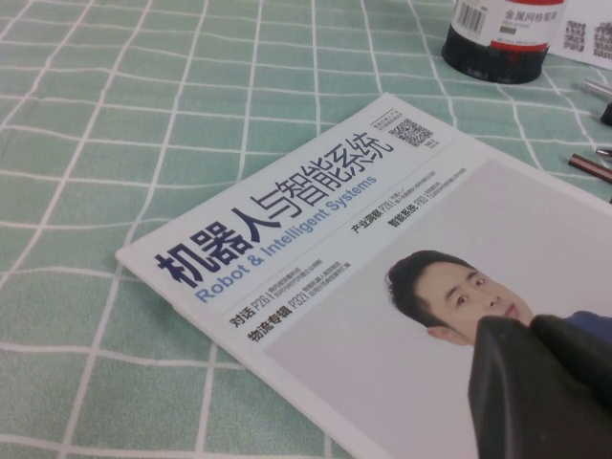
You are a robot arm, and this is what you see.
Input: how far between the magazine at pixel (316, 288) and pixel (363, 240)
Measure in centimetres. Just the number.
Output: 4.3
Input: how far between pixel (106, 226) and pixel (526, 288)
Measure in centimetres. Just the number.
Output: 21.1
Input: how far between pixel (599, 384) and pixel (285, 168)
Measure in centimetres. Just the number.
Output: 25.7
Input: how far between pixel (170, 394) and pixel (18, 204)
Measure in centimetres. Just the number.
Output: 14.7
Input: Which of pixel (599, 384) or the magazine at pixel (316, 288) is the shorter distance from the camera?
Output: pixel (599, 384)
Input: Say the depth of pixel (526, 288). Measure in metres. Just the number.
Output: 0.279
